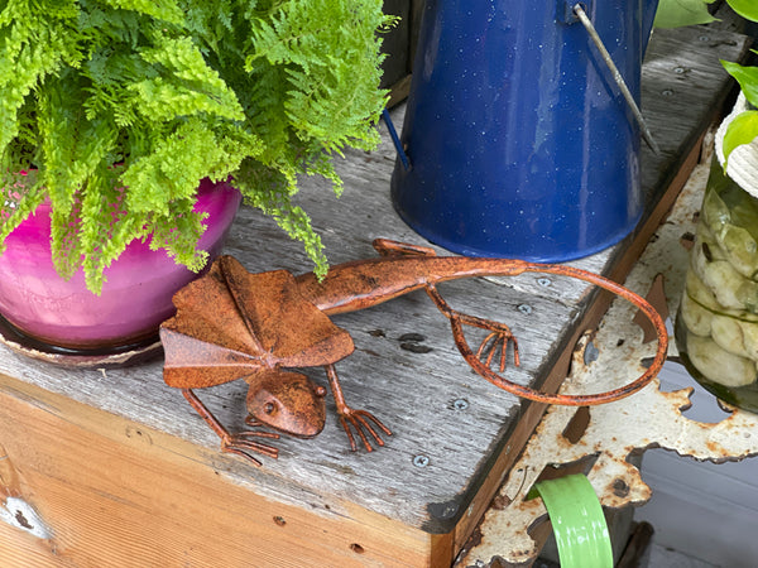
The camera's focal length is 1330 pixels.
<question>how long is the thing, the rusty metal lizard sculpture
(Unit: millimeters) Use a full sentence.</question>
<answer>The physical length of the rusty metal lizard sculpture comes to roughly 280mm.</answer>
